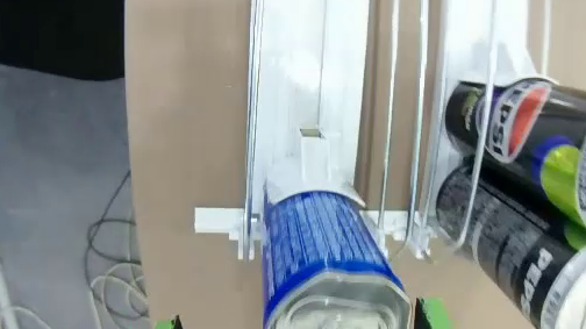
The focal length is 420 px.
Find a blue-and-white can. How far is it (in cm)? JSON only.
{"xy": [338, 307], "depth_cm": 13.3}
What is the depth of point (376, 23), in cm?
23.7
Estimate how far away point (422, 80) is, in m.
0.247
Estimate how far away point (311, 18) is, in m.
0.230
